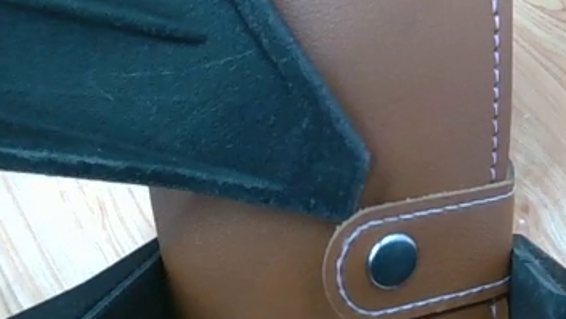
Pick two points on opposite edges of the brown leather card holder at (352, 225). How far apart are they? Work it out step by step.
Actual size ≈ 6.3 cm
Edges: (158, 228), (512, 223)
Size in pixels = √((512 − 158)² + (228 − 223)²) = 354 px
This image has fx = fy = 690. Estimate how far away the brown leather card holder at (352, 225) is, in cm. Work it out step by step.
Depth = focal length × actual size ÷ size in pixels = 690 × 6.3 ÷ 354 = 12.3 cm
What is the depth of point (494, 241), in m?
0.124
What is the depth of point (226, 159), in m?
0.107
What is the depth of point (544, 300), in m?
0.108
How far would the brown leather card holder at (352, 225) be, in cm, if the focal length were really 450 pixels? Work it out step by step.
Depth = focal length × actual size ÷ size in pixels = 450 × 6.3 ÷ 354 = 8.0 cm
